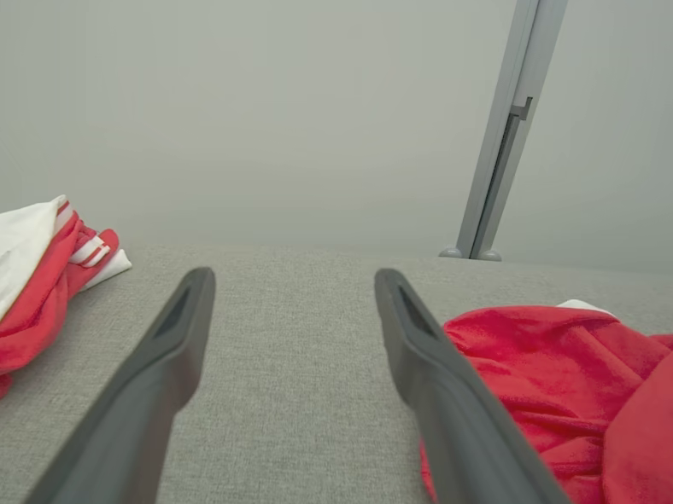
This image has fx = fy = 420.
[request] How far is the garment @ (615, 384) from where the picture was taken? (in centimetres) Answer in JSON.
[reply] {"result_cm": 24.6}
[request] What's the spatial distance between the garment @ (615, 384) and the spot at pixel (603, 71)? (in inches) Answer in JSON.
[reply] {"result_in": 22.5}
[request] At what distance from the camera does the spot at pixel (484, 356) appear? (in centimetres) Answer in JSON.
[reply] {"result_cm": 26.3}
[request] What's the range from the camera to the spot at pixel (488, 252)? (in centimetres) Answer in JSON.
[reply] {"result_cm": 77.6}
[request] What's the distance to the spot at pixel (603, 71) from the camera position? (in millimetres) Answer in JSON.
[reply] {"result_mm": 636}
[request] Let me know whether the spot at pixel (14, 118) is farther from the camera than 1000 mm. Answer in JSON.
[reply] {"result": false}
